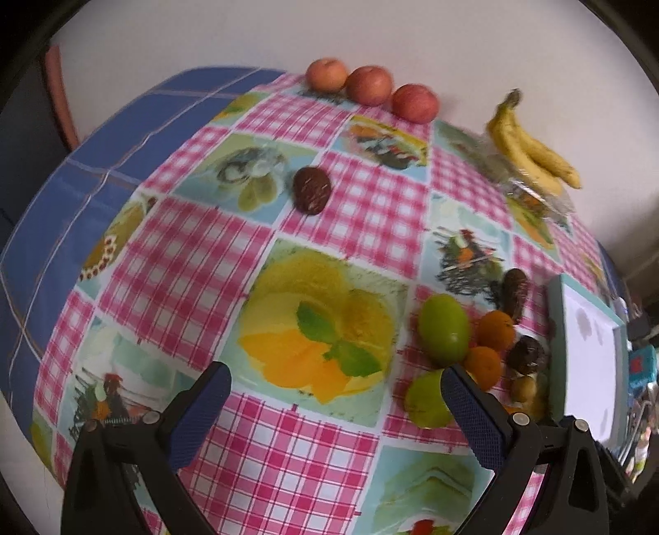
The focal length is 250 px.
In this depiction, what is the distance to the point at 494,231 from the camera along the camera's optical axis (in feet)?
0.812

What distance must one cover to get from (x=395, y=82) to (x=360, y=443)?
52.6 cm

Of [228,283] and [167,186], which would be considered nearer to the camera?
[228,283]

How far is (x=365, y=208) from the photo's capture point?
0.738 ft

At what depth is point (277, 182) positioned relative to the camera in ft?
0.724

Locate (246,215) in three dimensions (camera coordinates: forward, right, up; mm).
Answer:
(200, -73, 62)

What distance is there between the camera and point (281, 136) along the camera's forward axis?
25.1cm

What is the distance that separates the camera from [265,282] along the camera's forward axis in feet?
0.586

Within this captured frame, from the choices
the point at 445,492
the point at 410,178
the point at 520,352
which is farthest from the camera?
the point at 410,178

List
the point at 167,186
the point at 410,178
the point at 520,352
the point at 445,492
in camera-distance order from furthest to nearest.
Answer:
the point at 410,178, the point at 167,186, the point at 520,352, the point at 445,492

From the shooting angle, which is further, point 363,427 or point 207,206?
point 207,206

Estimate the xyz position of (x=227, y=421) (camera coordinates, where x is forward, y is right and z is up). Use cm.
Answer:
(13.5, -6.7, -8.4)

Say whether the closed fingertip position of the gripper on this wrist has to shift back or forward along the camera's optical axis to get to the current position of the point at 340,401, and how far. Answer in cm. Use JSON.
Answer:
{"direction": "forward", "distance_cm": 2.4}

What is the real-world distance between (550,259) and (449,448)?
0.287 m

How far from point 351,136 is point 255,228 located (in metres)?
0.175

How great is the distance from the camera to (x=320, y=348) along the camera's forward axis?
0.167m

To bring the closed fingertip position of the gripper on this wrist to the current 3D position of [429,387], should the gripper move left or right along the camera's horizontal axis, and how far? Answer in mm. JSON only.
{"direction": "right", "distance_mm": 59}

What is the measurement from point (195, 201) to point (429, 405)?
0.246 metres

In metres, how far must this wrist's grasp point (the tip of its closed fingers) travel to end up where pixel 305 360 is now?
0.038

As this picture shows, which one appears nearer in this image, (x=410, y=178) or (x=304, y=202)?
(x=304, y=202)

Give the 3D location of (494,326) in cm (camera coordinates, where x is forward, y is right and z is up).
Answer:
(17.2, 12.9, -3.0)

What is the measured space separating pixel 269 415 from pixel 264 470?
3.9 cm

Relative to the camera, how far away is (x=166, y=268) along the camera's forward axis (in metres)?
0.167

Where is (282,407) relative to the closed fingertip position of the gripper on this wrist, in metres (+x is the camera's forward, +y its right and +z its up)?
(0.016, -0.032, -0.040)

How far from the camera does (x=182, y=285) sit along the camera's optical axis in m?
0.165

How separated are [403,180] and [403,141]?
87 millimetres

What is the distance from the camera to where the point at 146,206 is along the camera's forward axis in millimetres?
186
